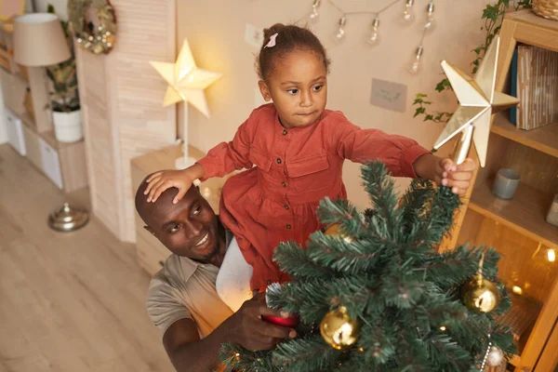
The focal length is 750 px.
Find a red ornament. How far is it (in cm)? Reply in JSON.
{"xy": [283, 321], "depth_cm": 153.6}
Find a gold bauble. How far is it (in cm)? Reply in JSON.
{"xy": [339, 328], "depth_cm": 132.2}
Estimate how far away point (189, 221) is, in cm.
198.9
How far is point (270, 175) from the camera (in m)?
1.99
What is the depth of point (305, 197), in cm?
196.1
